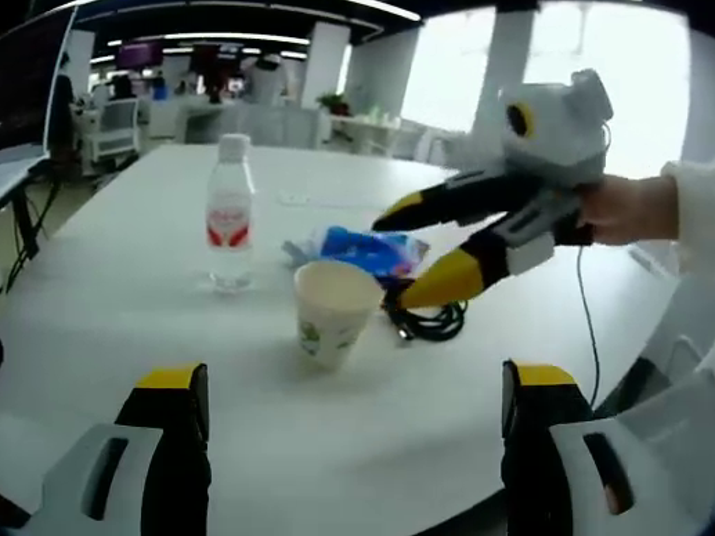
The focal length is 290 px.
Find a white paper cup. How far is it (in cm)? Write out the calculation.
Position in the image: (338, 296)
Edge pixels: (302, 347), (351, 265)
Size in the image = sqrt((351 - 302)^2 + (347 - 265)^2) = 96 px
True size ≈ 8.7 cm
Depth = focal length * true size / size in the image = 290 * 8.7 / 96 = 26.3 cm
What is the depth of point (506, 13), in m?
2.155
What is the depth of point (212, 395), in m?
0.203
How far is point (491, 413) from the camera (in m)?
0.225
